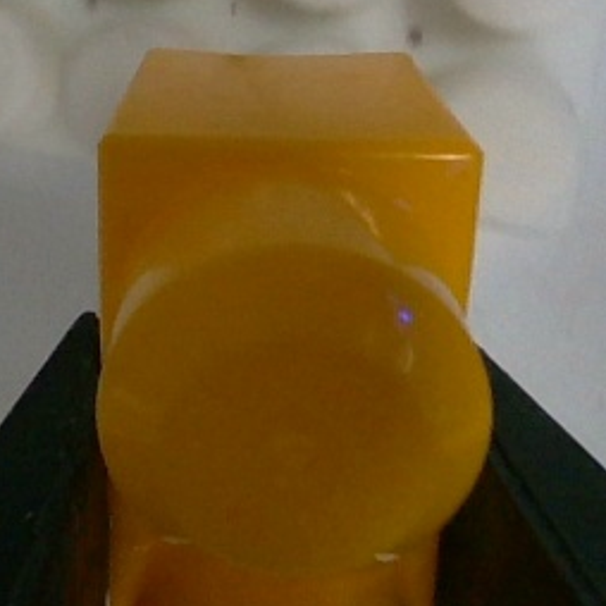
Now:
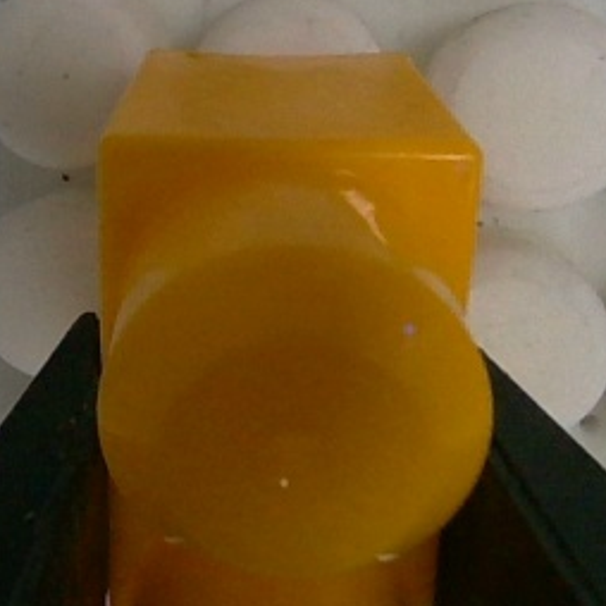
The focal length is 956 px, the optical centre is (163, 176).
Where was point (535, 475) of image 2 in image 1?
on the gripper
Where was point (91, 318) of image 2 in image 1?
on the gripper
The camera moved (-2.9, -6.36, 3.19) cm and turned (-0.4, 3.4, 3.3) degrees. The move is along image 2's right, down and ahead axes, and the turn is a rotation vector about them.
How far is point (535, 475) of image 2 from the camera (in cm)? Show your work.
Same point in image 1: it moves with the camera, so can't triangulate
Depth: about 7.4 cm
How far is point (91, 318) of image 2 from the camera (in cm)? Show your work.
Same point in image 1: it moves with the camera, so can't triangulate
Depth: about 9.4 cm
